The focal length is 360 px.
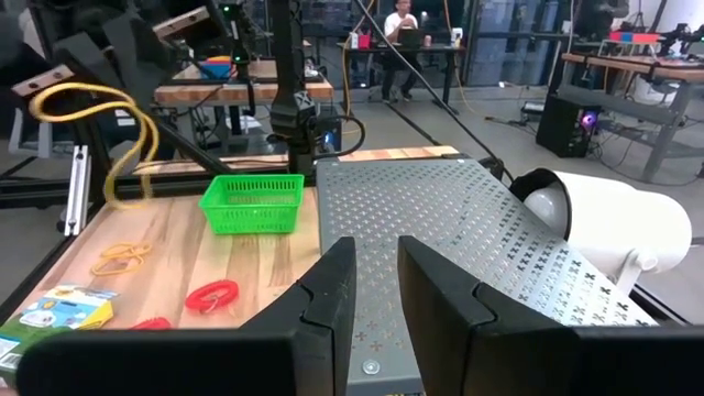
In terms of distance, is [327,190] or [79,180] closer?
[327,190]

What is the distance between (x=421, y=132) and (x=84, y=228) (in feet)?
11.134

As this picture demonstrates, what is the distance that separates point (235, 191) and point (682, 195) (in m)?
3.338

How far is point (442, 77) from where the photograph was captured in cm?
485.1

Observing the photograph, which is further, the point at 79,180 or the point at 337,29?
the point at 337,29

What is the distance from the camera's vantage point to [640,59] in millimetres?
2924

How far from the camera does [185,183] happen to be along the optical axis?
684mm

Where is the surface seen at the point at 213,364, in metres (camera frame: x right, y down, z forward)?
(-0.013, 0.016, 0.034)

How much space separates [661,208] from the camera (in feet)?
1.159

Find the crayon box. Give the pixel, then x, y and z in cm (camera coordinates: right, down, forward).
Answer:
(62,310), at (-30.4, 12.0, 37.1)

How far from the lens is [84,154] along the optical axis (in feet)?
1.919

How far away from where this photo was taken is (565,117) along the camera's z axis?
3.247 m

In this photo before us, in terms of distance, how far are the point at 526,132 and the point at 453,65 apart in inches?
52.98

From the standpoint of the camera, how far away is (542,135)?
3526mm

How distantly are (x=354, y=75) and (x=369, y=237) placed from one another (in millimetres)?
4699

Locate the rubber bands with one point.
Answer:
(121, 259)

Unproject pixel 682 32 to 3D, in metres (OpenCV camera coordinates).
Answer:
(2.975, -1.470, 3.175)

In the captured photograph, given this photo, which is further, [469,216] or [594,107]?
[594,107]

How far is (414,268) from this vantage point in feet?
0.291
